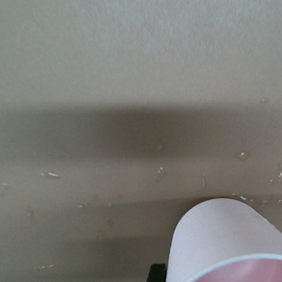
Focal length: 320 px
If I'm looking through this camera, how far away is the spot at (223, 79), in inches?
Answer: Approximately 6.7 in.
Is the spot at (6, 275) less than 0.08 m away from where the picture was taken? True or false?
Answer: False.
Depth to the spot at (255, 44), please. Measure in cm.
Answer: Approximately 16.5 cm.
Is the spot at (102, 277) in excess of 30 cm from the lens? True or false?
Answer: False.
